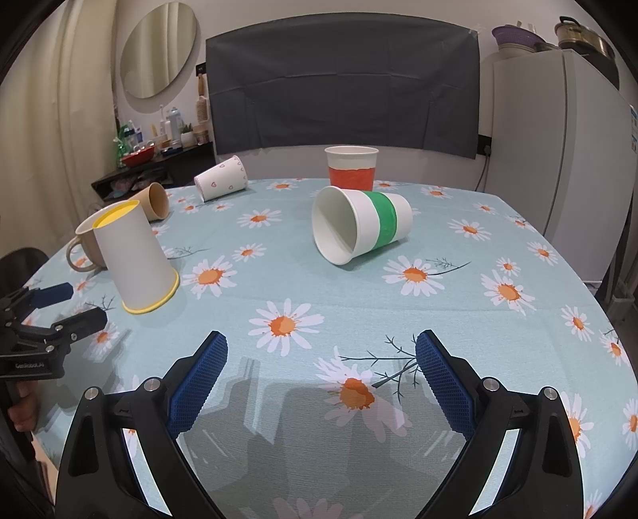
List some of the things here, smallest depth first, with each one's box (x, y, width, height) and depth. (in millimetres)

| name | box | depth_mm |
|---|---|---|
| white yellow rimmed cup | [93, 200, 86, 114] | 181 |
| white green striped cup | [312, 186, 101, 79] | 272 |
| white orange striped cup | [325, 146, 54, 45] | 285 |
| beige mug | [130, 182, 39, 40] | 364 |
| white heart patterned cup | [194, 156, 54, 46] | 411 |
| red bowl | [122, 146, 32, 22] | 778 |

